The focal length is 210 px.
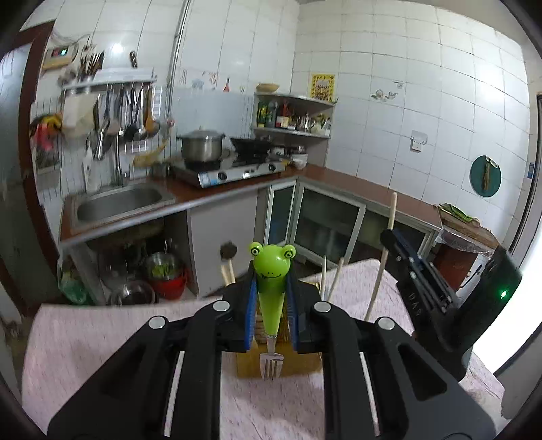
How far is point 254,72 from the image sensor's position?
1.54 metres

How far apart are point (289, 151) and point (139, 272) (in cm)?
167.8

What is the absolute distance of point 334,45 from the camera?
148.8 centimetres

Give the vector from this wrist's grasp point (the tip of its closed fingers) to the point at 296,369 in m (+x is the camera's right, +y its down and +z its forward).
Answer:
(0.043, 0.222, 0.149)

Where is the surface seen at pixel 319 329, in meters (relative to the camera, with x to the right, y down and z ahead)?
(0.018, 0.043, 0.069)

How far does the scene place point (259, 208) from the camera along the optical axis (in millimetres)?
1425

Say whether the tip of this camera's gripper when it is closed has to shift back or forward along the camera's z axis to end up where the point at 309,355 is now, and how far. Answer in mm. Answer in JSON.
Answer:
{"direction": "forward", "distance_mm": 131}

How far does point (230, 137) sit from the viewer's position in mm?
1659

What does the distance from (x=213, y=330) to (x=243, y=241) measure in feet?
4.58

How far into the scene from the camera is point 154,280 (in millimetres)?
1016

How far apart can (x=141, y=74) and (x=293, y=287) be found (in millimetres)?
1374

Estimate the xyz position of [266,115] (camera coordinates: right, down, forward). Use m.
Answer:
(-0.042, -0.903, 1.733)

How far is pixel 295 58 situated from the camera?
5.896 ft

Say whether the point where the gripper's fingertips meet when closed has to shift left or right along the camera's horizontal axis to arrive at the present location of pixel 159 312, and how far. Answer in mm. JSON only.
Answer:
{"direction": "left", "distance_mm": 244}

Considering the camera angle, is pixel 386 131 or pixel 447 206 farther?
pixel 386 131

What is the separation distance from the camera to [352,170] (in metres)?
1.83

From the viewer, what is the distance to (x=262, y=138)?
1.82 metres

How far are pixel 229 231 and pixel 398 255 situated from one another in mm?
1171

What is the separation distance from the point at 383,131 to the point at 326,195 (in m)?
0.83

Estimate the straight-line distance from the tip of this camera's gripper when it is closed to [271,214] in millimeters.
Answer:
1341

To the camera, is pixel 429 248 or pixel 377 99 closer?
pixel 429 248

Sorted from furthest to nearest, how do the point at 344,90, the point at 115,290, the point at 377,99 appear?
1. the point at 344,90
2. the point at 377,99
3. the point at 115,290

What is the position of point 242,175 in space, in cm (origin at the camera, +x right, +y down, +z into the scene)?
(-16.7, -23.8, 119.8)

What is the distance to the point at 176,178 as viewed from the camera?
1.18m

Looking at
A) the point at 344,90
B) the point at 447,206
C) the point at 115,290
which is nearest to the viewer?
the point at 115,290

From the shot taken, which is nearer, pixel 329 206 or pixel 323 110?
pixel 329 206

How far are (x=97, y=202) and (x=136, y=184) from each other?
0.926 ft
